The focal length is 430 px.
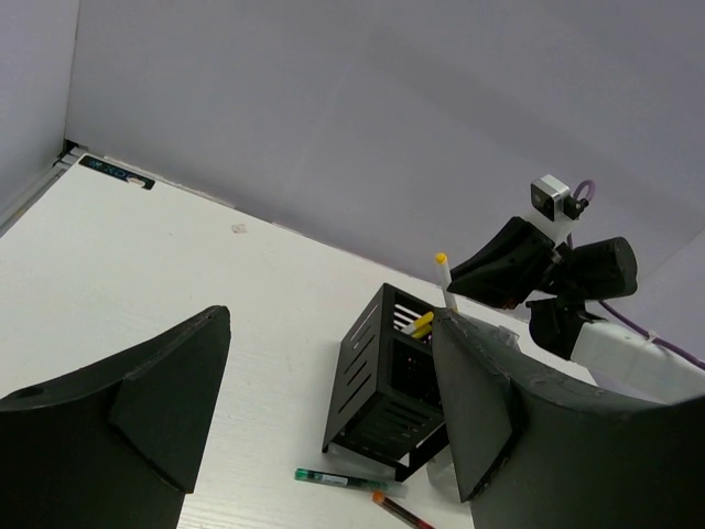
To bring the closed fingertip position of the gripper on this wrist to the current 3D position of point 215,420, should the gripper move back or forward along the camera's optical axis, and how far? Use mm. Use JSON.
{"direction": "forward", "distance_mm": 318}

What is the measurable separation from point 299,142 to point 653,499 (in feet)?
2.455

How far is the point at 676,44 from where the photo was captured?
0.673 m

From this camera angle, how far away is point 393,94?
0.701 metres

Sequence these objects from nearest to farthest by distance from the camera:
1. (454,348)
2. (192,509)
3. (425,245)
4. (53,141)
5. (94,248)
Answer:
(454,348) → (192,509) → (94,248) → (53,141) → (425,245)

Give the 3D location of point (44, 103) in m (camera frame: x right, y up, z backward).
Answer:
(-0.425, 0.235, -0.606)

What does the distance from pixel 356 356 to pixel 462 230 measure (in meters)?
0.439

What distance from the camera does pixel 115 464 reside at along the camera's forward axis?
77 millimetres

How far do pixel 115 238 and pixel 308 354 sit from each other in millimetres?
311

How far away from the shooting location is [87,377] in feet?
0.276

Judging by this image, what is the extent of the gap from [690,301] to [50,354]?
3.639 ft

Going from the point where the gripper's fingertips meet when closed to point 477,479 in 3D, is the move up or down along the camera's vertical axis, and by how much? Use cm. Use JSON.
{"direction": "down", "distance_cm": 3.2}

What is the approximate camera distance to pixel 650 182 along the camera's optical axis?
2.702 feet

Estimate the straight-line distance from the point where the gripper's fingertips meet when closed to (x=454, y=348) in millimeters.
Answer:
47

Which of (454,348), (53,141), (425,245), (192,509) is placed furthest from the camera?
(425,245)

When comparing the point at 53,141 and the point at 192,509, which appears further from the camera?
the point at 53,141

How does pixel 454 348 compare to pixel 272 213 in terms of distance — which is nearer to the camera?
pixel 454 348

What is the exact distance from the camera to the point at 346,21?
2.075 feet

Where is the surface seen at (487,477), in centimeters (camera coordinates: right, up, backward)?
(3.1, -4.5, -9.2)

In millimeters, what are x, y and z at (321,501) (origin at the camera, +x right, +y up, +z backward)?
(-25, -247, -455)

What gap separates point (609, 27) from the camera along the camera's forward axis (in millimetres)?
653

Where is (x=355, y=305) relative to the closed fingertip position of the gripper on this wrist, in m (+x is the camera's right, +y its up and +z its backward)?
(0.024, -0.046, -0.586)

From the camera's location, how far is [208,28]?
630mm

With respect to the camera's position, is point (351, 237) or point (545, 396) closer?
point (545, 396)

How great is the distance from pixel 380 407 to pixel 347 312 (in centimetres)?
27.5

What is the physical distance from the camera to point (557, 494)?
0.215 ft

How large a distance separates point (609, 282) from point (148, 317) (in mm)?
516
